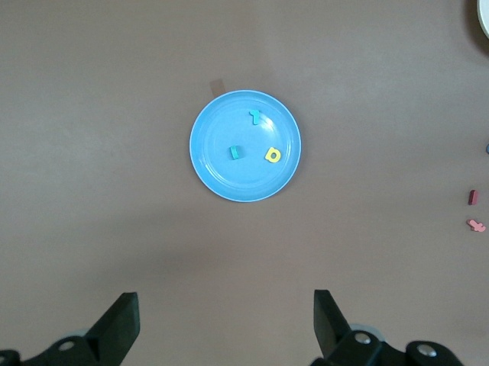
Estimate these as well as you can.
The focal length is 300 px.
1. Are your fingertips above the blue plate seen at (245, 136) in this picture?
no
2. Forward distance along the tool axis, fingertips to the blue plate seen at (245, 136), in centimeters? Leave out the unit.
39.0
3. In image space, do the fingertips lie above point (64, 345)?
yes
